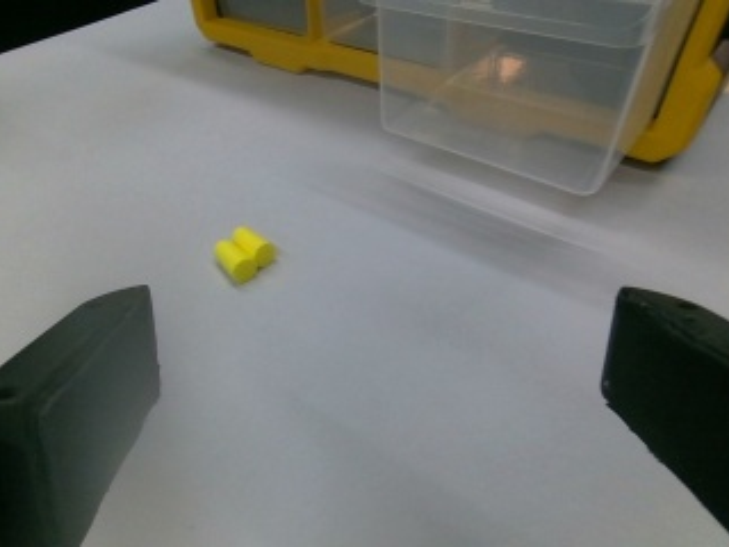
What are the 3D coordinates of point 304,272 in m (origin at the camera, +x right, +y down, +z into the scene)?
(-0.028, -0.001, 0.225)

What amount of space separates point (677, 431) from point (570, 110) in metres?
0.152

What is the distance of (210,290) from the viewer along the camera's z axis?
0.218 meters

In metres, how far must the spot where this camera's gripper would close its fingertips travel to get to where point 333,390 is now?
0.077

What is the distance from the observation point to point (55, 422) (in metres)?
0.059

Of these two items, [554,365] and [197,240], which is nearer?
[554,365]

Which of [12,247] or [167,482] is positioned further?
[12,247]

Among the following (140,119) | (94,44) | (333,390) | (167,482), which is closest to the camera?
(167,482)

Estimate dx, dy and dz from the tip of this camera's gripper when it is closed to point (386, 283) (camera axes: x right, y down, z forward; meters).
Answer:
(0.007, -0.002, 0.106)

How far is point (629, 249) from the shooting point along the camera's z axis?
22.9cm

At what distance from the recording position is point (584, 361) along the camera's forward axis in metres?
0.186

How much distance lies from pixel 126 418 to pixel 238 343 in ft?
0.399

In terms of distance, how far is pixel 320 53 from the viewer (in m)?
0.362

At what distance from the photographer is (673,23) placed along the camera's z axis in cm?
20.1

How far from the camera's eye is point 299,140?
31.1 centimetres

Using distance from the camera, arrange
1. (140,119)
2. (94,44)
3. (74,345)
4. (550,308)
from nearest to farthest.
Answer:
1. (74,345)
2. (550,308)
3. (140,119)
4. (94,44)

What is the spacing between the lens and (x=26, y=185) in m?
0.286

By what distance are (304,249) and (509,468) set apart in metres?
0.130

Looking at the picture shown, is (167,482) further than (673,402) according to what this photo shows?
Yes

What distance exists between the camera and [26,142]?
0.325m

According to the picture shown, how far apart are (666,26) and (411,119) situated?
108 mm

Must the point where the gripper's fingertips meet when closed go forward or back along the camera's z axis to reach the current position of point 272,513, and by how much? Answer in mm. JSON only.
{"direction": "forward", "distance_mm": 37}

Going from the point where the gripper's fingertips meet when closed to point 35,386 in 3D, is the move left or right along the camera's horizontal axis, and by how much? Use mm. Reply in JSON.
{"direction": "left", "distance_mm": 42}

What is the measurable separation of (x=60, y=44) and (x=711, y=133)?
55.1 cm

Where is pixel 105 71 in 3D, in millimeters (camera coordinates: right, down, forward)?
(-223, -174, 411)

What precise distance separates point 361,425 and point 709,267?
0.164 m

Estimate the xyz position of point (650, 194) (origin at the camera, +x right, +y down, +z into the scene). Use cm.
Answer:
(14.3, -4.0, 25.7)
